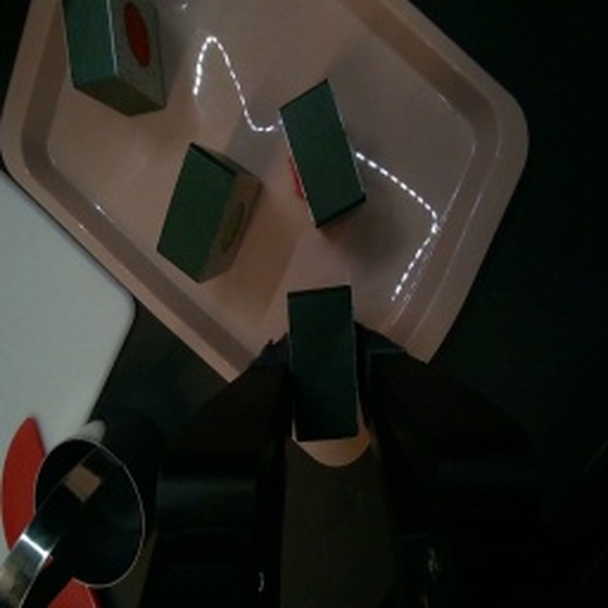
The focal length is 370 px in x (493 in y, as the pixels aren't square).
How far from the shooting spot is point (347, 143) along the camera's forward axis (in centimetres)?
14.2

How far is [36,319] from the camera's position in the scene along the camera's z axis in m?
0.20

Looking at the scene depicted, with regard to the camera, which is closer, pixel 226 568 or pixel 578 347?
pixel 226 568

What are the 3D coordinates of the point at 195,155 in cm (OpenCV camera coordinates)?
(-4.3, -4.3, 14.3)

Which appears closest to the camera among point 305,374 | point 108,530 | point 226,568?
point 226,568

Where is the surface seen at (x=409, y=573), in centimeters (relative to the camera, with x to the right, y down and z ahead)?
(2.8, 5.4, 9.9)

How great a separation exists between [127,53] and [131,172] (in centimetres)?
4.5

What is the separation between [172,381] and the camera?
19.1 cm

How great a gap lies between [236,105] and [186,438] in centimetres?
13.4

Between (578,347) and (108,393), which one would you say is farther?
(108,393)

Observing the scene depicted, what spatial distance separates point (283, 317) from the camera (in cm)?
18.2

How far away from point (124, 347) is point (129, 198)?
5.8cm

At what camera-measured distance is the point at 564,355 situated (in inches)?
6.65

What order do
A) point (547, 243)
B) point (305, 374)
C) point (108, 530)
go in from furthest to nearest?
point (108, 530), point (547, 243), point (305, 374)

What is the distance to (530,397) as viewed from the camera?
0.565ft

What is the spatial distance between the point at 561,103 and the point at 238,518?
181 mm

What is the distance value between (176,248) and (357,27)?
0.11m

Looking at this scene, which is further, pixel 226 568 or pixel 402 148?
pixel 402 148

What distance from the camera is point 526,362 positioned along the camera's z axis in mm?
171

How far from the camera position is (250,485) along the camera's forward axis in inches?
2.76

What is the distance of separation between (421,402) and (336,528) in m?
0.12

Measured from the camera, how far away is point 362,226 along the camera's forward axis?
174 millimetres

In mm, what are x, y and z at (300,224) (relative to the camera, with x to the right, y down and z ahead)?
(-3, -29, 177)
